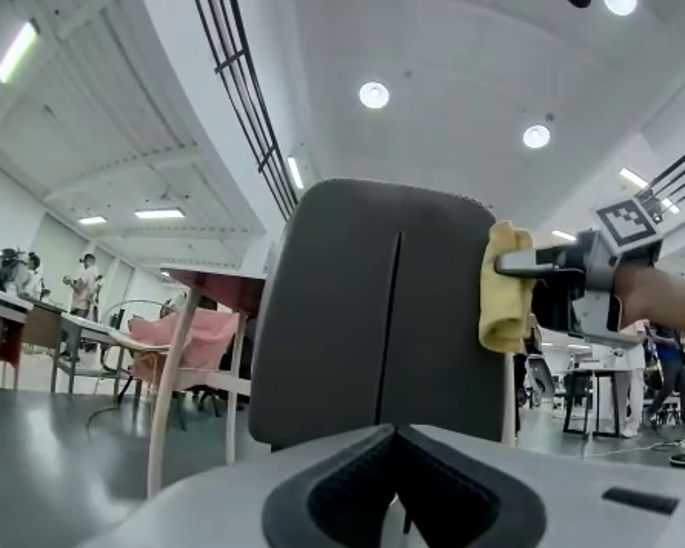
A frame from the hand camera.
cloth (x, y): (504, 287)
